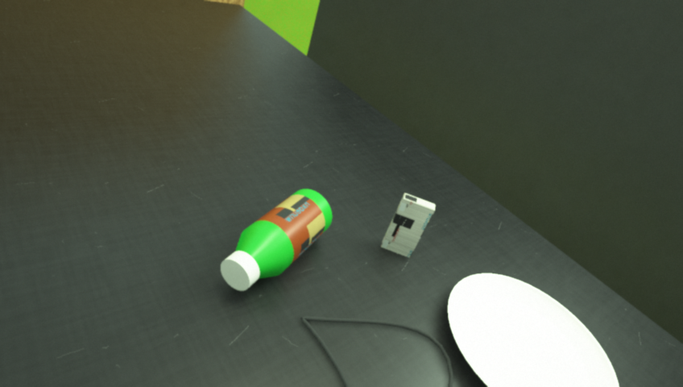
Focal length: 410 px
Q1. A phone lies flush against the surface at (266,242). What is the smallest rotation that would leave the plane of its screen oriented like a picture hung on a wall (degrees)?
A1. 59

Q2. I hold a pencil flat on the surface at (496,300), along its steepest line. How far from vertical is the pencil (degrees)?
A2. 90

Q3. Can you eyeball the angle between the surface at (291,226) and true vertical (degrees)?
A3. 67

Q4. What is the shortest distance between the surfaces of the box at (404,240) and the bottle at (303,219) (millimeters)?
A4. 64

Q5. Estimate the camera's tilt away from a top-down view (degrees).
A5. 56

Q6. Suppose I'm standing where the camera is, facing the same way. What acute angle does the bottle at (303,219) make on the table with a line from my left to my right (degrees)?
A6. 62

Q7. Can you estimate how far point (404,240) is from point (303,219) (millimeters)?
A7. 124

